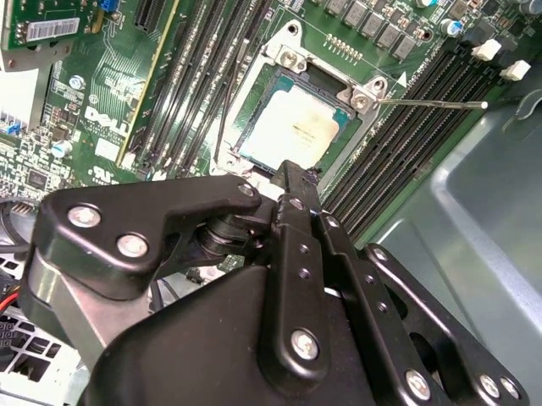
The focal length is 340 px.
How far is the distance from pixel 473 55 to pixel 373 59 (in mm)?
47

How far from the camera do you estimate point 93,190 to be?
7.5cm

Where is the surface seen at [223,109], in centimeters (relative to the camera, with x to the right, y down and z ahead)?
(-2.7, -5.3, 19.4)

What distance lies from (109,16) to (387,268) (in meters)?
0.18

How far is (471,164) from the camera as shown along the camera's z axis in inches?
7.59

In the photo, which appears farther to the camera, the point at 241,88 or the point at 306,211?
the point at 241,88

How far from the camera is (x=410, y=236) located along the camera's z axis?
0.680ft

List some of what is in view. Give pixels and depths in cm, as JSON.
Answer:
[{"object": "cpu", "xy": [292, 136], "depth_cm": 19.3}, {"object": "lever rod", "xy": [432, 103], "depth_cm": 14.2}]

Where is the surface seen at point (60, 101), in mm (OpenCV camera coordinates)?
(-123, -59, 195)

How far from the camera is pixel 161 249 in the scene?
0.07 m

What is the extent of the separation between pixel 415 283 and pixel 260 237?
0.179 feet

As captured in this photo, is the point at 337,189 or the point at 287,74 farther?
the point at 337,189

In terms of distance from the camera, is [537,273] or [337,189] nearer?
[537,273]

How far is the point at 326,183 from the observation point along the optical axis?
217 mm

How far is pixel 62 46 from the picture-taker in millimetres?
151

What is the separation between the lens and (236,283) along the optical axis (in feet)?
0.26

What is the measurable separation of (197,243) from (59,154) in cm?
14.8

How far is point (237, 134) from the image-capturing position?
20.1 cm
